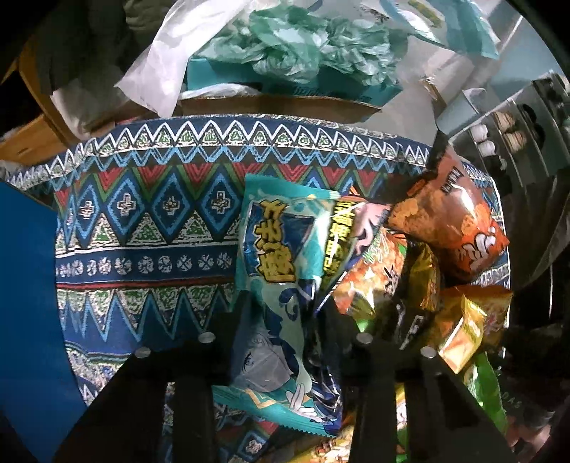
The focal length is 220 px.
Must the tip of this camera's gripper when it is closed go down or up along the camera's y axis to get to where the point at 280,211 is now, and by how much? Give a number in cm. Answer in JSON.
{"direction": "up", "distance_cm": 5.1}

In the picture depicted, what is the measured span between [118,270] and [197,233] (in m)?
0.06

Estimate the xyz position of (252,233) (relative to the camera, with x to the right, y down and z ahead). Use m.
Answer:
(-0.017, -0.004, 0.117)

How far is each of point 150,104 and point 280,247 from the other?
0.26 metres

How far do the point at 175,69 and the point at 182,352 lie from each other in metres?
0.27

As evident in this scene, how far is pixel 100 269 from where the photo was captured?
0.346 ft

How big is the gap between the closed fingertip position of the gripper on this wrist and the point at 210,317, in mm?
52

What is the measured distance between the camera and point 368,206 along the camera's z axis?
11.1cm

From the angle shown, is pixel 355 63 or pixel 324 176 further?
pixel 355 63

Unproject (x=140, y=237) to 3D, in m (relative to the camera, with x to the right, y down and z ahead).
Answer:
(-0.095, -0.002, 0.122)

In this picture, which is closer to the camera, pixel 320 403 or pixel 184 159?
pixel 320 403

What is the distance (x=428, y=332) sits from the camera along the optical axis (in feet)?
0.34

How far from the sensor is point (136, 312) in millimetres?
112

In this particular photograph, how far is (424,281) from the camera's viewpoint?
164 mm

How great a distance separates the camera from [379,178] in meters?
0.18

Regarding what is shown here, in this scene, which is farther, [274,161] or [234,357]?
[274,161]

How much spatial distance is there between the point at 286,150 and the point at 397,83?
27.5 cm

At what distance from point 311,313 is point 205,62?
0.26 meters

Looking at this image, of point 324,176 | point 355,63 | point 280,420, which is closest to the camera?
point 280,420

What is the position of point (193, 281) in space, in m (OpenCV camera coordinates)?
(-0.059, 0.028, 0.133)

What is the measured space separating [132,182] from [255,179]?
8.8cm

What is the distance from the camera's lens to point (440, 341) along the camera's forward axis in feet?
0.30

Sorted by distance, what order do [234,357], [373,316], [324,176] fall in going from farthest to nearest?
[324,176] → [373,316] → [234,357]

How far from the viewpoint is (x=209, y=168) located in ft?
0.47

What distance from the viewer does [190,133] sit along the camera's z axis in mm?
134

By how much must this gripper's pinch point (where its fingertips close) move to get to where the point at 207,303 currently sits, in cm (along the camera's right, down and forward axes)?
(-5.0, 0.8, 0.5)

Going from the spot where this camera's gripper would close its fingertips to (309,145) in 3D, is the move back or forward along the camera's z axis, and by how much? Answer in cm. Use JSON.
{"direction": "forward", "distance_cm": 3.0}
